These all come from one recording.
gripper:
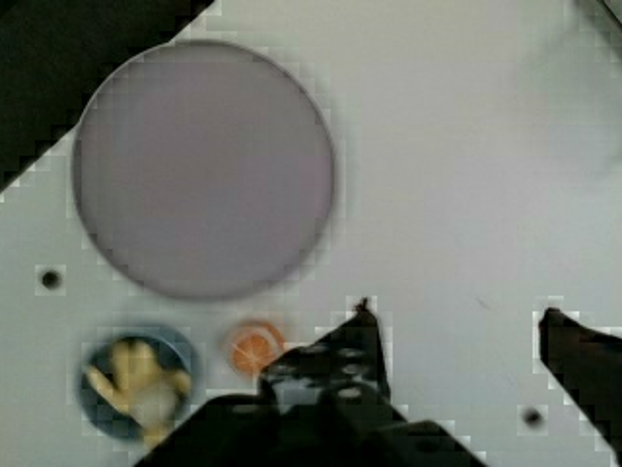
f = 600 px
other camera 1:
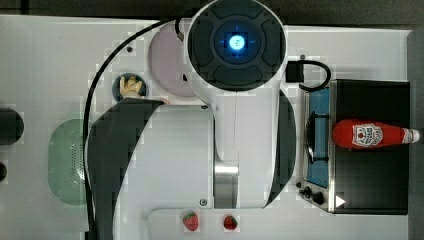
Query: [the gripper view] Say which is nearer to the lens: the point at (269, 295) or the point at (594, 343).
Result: point at (594, 343)
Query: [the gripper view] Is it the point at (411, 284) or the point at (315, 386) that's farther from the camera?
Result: point at (411, 284)
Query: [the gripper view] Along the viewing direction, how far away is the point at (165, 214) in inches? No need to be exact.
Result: 20
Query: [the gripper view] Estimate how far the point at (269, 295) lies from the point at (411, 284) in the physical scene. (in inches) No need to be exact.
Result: 5
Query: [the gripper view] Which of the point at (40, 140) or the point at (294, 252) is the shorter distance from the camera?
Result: point at (294, 252)
